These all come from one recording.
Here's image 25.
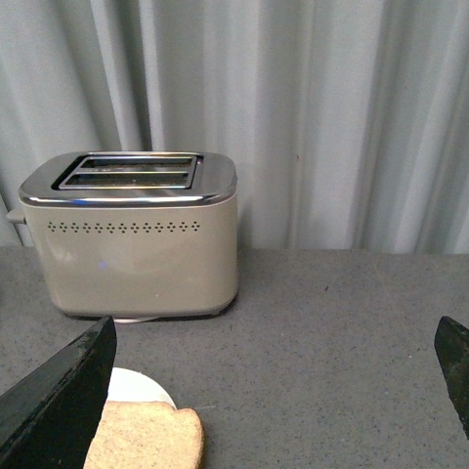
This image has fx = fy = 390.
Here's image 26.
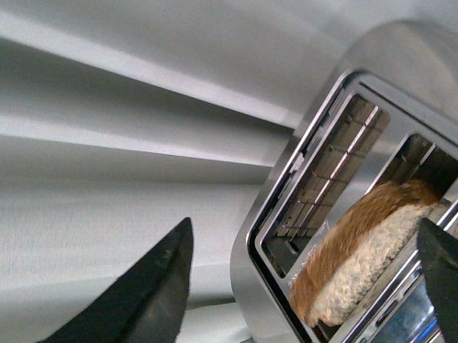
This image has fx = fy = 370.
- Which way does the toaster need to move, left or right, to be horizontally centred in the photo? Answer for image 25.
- Right.
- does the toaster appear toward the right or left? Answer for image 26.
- Right.
